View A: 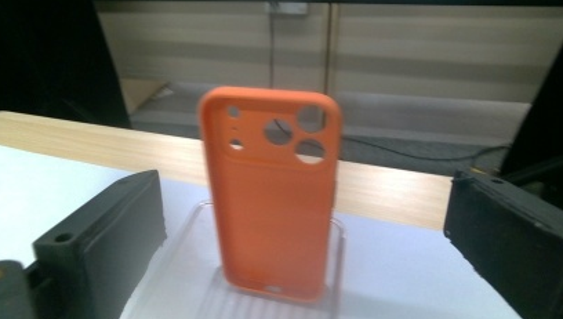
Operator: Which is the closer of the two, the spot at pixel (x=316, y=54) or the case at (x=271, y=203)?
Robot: the case at (x=271, y=203)
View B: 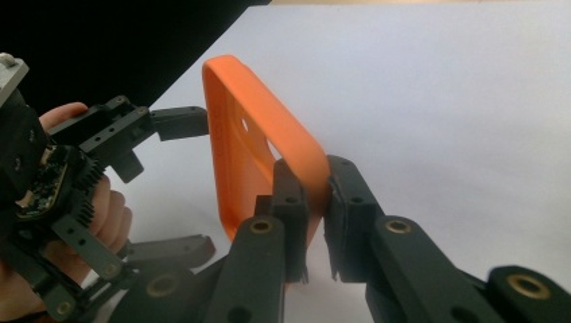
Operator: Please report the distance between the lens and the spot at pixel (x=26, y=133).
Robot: about 0.160m
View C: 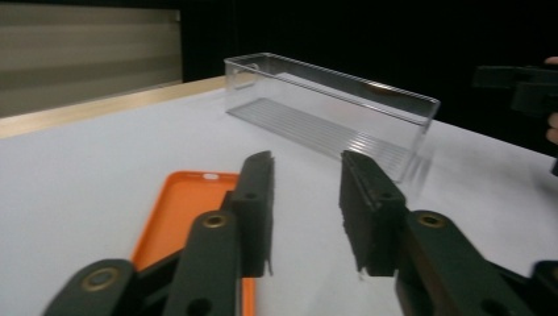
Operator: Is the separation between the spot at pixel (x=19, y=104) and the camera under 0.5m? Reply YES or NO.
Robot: NO
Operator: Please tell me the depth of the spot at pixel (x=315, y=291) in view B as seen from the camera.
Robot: about 0.212m
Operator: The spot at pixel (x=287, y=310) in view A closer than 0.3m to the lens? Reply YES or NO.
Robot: YES
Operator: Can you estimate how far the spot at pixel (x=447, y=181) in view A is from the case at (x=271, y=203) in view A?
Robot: about 0.254m
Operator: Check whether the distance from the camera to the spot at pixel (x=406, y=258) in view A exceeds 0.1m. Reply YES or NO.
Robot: YES
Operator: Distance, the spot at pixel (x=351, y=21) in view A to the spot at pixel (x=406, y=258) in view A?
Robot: about 1.183m
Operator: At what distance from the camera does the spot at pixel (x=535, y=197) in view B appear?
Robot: about 0.191m
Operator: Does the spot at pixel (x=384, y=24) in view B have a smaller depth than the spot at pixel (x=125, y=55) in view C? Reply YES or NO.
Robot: YES
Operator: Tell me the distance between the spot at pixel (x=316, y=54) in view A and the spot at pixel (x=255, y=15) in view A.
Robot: about 0.307m
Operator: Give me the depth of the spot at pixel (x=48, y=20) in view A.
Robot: about 1.090m
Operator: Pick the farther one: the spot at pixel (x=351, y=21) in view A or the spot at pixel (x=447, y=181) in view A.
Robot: the spot at pixel (x=351, y=21) in view A
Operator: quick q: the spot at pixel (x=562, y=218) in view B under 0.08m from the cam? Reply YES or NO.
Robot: NO
